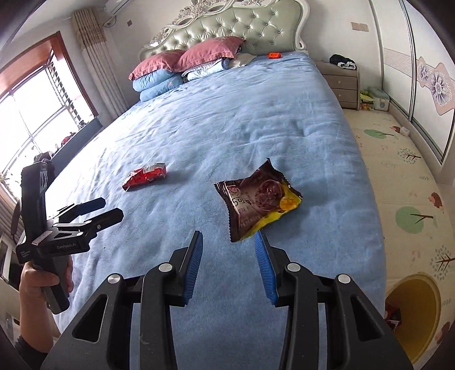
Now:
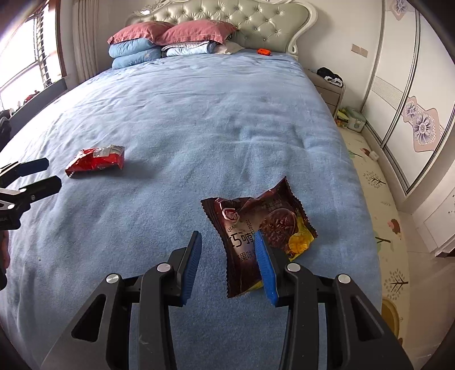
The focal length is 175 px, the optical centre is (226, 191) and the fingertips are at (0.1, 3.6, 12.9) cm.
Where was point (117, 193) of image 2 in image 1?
[164, 193]
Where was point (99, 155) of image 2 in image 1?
[147, 171]
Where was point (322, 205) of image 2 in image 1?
[313, 176]
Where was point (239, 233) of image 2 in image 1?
[239, 201]
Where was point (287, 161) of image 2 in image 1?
[284, 149]
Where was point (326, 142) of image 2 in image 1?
[323, 126]
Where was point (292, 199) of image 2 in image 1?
[277, 173]
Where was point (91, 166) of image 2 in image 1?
[142, 179]
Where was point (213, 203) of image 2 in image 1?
[222, 184]
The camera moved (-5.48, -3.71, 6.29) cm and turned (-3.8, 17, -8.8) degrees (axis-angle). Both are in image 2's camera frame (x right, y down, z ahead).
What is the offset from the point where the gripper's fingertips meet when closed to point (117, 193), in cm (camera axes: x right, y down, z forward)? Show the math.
In image 1: (164, 193)
Lens distortion: large, but it has little effect on this depth
Without the rotation = (164, 193) rotated by (3.8, -17, 8.8) degrees = (98, 165)
Shift in y = 165 - 193 = -28 px
Pixels from centre = 165 - 191 = -26 px
Depth = (focal length * move down - pixels from centre * move ahead) / shift = (175 * (-3.71) - (-26) * 6.29) / (-28) = (-649.25 - (-163.54)) / (-28) = -485.71 / (-28) = 17.3 cm
Right of the camera ~ -12.5 cm
Down from the camera ~ 0.3 cm
Offset = (right, down, depth) - fingertips = (-12.5, 0.3, 17.3) - (0.1, 3.6, 12.9) = (-12.6, -3.3, 4.4) cm
Would the fingertips close on that exact spot? no
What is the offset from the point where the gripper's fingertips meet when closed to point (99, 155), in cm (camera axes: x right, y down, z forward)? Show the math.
In image 1: (147, 171)
Lens distortion: too large to triangulate
Depth ~ 17.3 cm
Right of the camera ~ -15.9 cm
Down from the camera ~ -4.5 cm
Offset = (right, down, depth) - fingertips = (-15.9, -4.5, 17.3) - (0.1, 3.6, 12.9) = (-16.0, -8.1, 4.4) cm
Would the fingertips close on that exact spot? no
